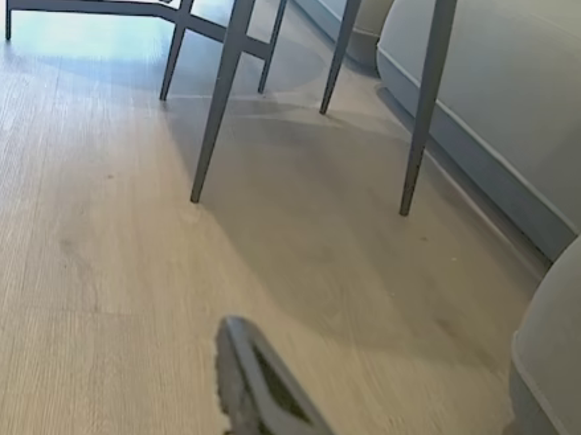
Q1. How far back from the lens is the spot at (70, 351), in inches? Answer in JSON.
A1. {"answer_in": 30.1}

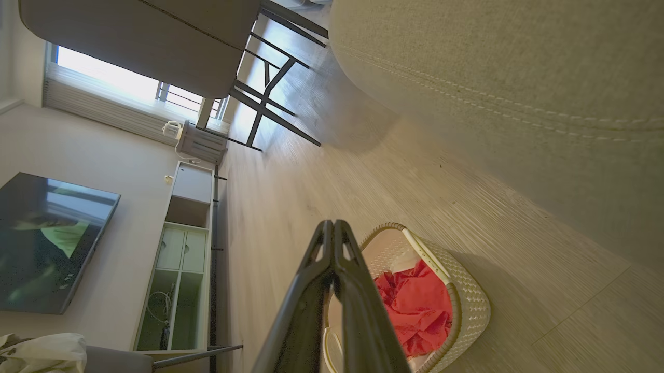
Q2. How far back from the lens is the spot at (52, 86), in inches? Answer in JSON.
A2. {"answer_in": 111.0}

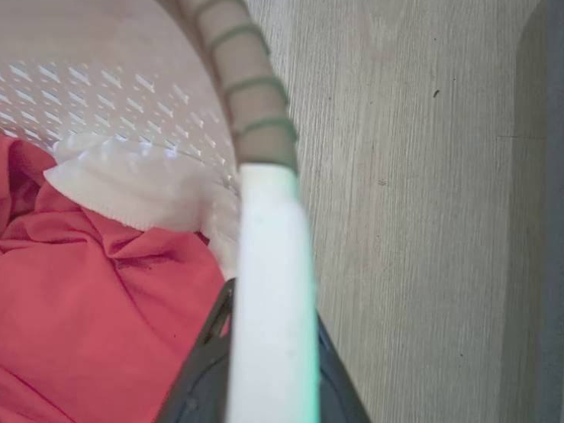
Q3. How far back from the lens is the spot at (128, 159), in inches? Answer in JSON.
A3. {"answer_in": 7.2}

